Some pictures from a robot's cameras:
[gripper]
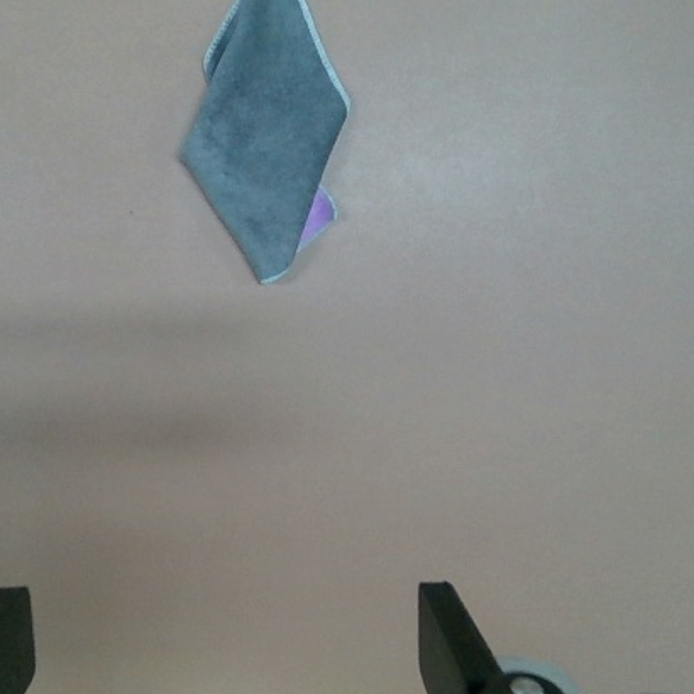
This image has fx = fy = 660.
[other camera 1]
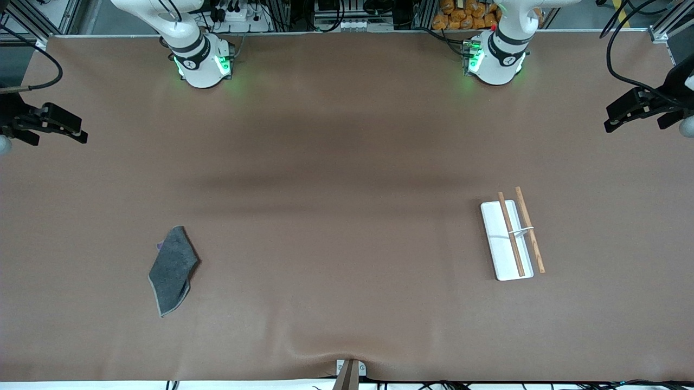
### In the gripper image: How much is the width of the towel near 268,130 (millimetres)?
154 mm.

